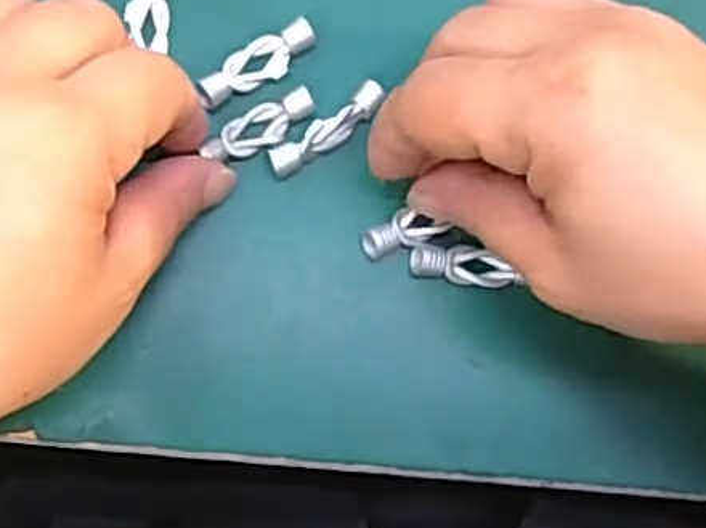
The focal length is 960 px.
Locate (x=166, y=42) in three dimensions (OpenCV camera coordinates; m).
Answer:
(-0.054, -0.063, 0.275)

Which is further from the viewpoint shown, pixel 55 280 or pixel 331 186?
pixel 331 186

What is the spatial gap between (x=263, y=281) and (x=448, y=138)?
75mm

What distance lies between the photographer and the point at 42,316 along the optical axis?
204mm

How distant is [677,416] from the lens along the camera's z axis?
29.4cm

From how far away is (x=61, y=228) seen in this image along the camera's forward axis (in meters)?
0.20

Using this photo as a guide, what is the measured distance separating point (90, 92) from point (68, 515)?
16.3 centimetres

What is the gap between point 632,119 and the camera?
202 millimetres

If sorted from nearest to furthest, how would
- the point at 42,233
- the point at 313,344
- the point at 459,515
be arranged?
the point at 42,233 < the point at 313,344 < the point at 459,515

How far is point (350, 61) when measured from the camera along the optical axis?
28.7cm

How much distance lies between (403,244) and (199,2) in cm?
9.2

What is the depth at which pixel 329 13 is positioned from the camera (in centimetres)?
28.8

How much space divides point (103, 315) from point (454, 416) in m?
0.11

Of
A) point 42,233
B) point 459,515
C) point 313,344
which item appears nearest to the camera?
point 42,233

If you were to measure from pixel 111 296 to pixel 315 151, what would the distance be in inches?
3.18

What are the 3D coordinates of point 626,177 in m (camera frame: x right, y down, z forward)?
(0.056, -0.018, 0.204)

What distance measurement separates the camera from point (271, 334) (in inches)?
10.66

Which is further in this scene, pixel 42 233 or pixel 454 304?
pixel 454 304

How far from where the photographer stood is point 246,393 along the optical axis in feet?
0.88

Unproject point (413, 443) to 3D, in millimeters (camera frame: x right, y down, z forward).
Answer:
(17, 51, 274)

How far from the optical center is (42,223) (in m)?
0.20

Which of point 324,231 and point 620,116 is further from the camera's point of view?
point 324,231

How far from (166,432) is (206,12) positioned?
12.1 centimetres
